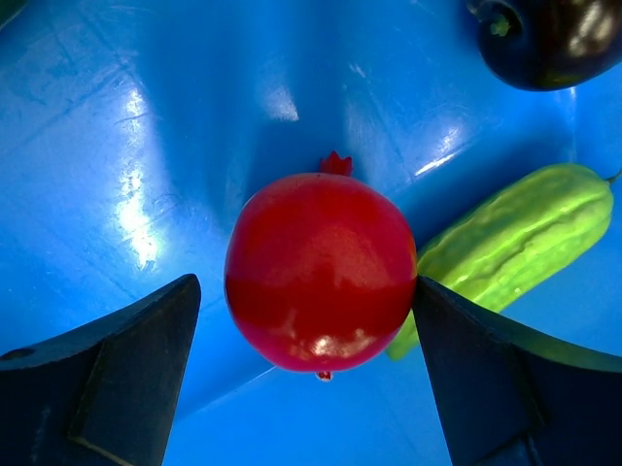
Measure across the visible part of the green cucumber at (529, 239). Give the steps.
Actual size ≈ 4.5 cm
Edge pixels: (498, 192), (553, 274)
Size in pixels = sqrt((553 - 498)^2 + (274 - 192)^2) = 99 px
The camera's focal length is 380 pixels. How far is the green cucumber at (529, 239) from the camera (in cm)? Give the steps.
Depth = focal length * actual size / size in pixels = 380 * 4.5 / 99 = 17.3 cm
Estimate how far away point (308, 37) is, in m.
0.148
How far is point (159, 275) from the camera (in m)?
0.189
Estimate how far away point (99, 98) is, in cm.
14.5
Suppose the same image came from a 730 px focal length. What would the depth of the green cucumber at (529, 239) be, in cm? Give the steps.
Depth = focal length * actual size / size in pixels = 730 * 4.5 / 99 = 33.2 cm
